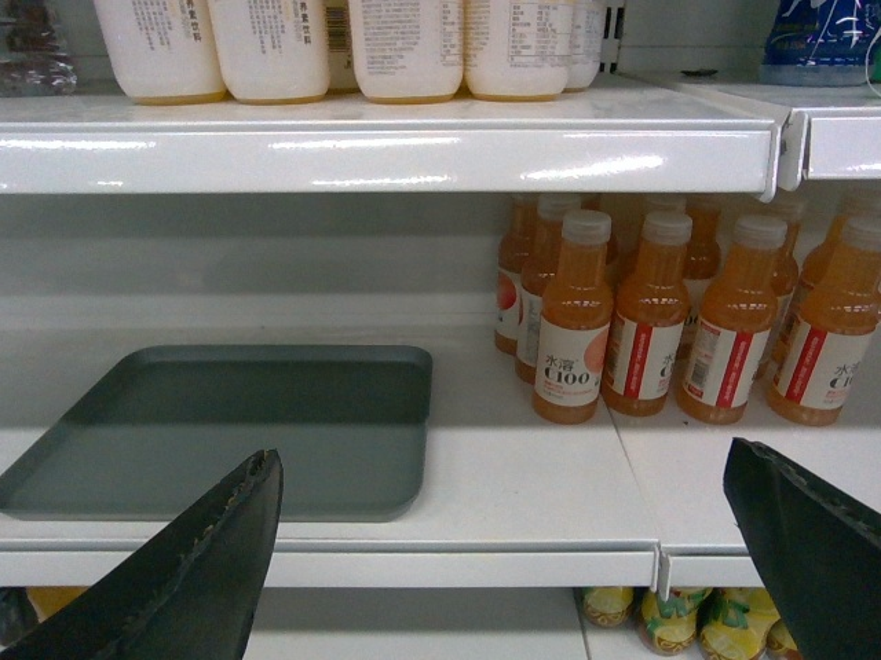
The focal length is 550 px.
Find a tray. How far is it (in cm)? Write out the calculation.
Position in the image: (365, 470)
Edges: (47, 433), (426, 433)
Size in pixels = 426 - 47 = 379 px
Real size ≈ 34.7 cm
Depth = focal length * real size / size in pixels = 550 * 34.7 / 379 = 50.4 cm
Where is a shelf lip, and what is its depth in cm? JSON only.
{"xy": [622, 136], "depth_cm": 26.8}
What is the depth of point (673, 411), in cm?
54.7
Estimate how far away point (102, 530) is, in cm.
41.6
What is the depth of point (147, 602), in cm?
6.4
